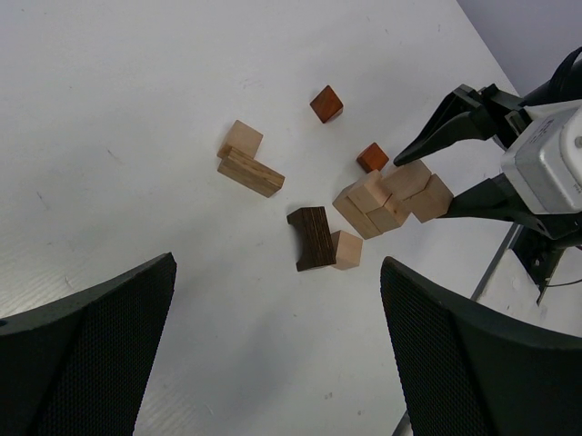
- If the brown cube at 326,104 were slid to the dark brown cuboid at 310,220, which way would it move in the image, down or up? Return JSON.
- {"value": "down"}
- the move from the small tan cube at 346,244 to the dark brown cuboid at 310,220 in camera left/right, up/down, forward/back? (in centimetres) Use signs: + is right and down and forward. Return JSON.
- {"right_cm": -3.8, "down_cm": -2.5, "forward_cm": -1.3}
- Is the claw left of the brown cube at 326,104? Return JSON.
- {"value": true}
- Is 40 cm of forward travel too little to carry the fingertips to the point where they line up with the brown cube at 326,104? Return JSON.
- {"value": false}
